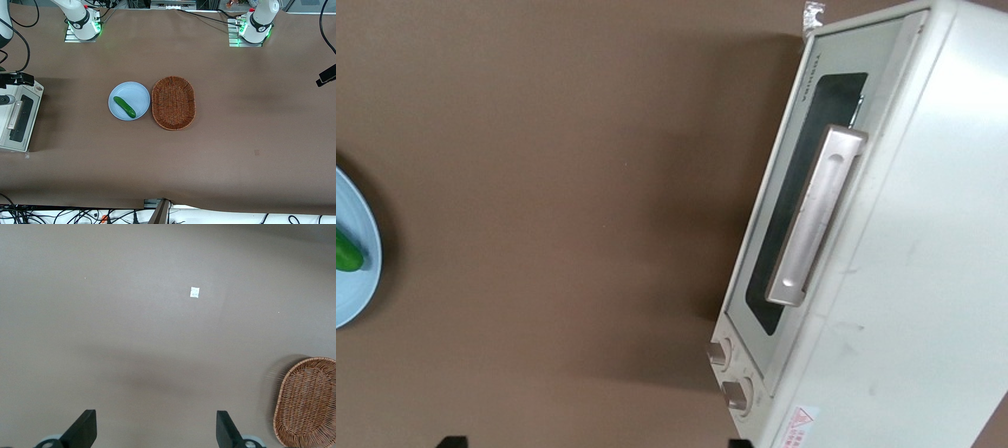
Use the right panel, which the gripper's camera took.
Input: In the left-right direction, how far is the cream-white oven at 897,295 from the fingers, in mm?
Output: right: 203
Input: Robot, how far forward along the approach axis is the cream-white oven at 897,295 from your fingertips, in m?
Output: 0.18
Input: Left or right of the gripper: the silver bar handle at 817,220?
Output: right
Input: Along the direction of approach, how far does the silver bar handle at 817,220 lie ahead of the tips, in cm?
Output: 18
